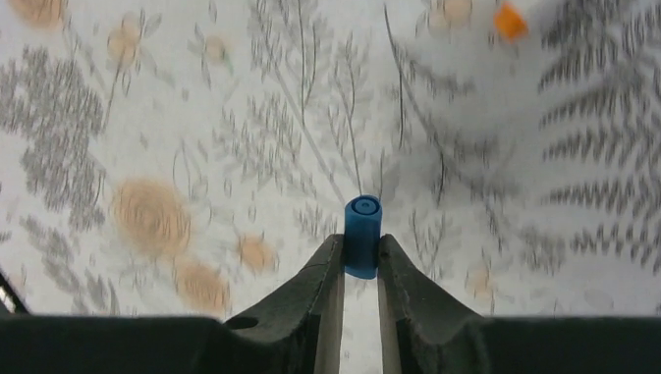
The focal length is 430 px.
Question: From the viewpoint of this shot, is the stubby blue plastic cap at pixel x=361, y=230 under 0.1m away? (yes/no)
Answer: no

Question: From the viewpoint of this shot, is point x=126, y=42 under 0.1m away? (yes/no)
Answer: no

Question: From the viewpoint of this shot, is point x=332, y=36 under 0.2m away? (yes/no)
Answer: yes

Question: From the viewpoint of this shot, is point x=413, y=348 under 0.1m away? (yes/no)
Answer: yes

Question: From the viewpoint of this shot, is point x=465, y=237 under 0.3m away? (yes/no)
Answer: yes

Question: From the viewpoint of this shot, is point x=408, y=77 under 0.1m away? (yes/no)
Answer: no

